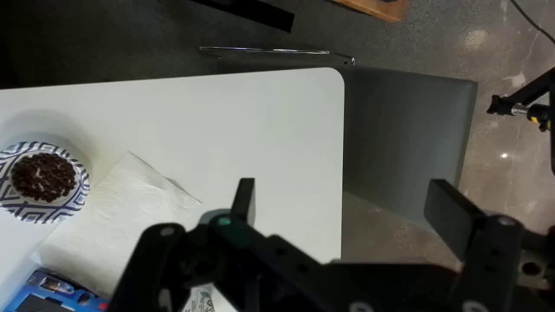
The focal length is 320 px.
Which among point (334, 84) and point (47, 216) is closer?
point (47, 216)

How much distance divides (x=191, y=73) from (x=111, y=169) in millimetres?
879

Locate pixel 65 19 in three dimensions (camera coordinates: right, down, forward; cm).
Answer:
(-81.9, -52.6, 121.8)

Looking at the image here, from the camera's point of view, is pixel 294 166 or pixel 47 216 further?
pixel 294 166

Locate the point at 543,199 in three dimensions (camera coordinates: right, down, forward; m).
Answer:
(1.818, 0.290, 2.194)

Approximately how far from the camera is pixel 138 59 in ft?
4.343

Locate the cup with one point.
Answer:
(202, 301)

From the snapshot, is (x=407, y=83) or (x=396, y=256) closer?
(x=407, y=83)

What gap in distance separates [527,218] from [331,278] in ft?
9.069

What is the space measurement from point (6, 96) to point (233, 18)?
1.013 metres

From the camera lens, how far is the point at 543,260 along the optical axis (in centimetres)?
11.0

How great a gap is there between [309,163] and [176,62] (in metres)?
0.915

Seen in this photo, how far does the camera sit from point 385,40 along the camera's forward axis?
155.8cm

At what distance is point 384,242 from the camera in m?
1.915

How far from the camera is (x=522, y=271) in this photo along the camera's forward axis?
0.114 m

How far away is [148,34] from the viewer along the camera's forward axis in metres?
1.307

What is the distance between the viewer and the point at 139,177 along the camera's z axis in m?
0.626

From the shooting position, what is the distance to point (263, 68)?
1460 millimetres
